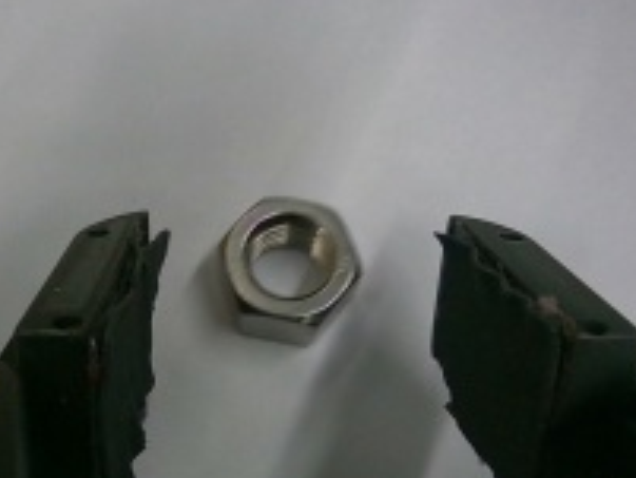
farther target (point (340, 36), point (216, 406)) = point (340, 36)
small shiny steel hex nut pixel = (289, 267)
